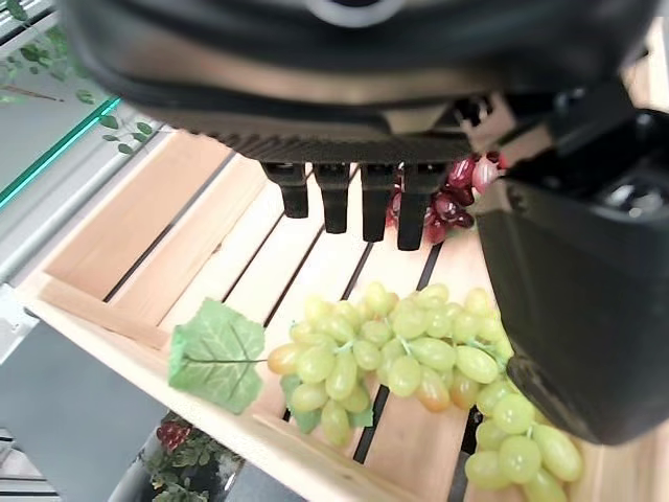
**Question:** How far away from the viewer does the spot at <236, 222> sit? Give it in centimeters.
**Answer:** Roughly 35 centimeters.

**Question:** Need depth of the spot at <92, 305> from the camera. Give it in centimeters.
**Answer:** Roughly 26 centimeters.

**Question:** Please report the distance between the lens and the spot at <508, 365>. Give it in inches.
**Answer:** Roughly 4 inches.

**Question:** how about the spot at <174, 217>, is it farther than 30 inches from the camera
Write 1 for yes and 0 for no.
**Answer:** 0

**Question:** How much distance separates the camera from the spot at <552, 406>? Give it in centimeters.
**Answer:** Roughly 8 centimeters.

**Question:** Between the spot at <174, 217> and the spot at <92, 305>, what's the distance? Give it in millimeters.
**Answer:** Roughly 102 millimeters.

